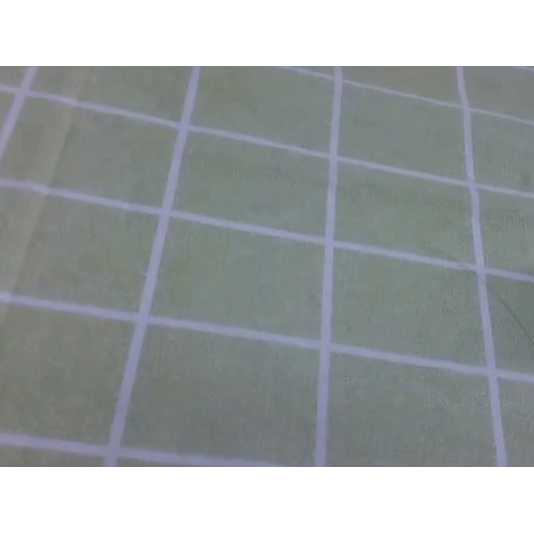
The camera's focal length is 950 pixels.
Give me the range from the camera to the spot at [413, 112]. 33.3 cm
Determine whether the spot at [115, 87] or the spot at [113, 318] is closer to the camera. the spot at [113, 318]
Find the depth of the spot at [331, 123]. 32.0 cm
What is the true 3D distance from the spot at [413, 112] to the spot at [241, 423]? 14.7 cm
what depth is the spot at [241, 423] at 23.5 cm
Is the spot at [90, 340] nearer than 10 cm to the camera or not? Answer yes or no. no
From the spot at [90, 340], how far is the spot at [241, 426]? 4.4 cm
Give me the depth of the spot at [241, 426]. 23.5 cm
